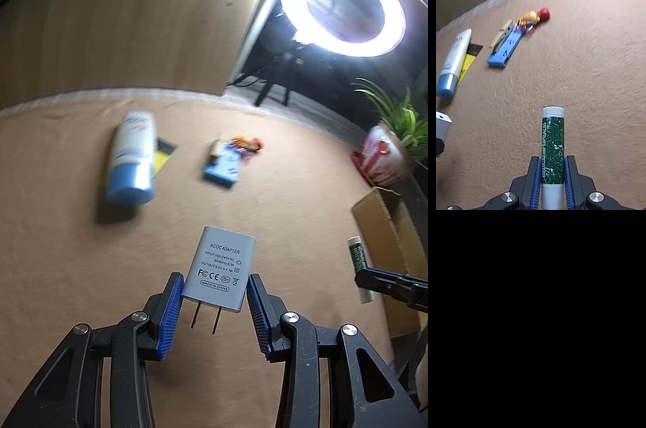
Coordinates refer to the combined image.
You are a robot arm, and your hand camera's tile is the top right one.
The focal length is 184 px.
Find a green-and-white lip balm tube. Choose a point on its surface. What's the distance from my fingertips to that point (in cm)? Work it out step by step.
Where the fingertips would meet: pixel (553, 164), depth ≈ 12.9 cm
Green-and-white lip balm tube: pixel (553, 149), depth ≈ 11.3 cm
Ahead = object depth - fingertip depth = 11.3 - 12.9 = -1.6 cm
Right of the fingertips ≈ 0.0 cm
Down from the fingertips ≈ -1.4 cm
Distance = sqrt(ahead^2 + right^2 + down^2) = sqrt((-1.6)^2 + 0.0^2 + (-1.4)^2) = 2.1 cm
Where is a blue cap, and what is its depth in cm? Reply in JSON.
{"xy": [446, 86], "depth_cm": 26.1}
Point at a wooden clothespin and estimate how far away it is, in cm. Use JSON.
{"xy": [500, 34], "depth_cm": 26.0}
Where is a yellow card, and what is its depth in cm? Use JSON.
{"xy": [468, 64], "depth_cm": 29.6}
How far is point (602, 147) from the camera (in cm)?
16.6
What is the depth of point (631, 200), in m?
0.138
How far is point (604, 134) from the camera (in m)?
0.169
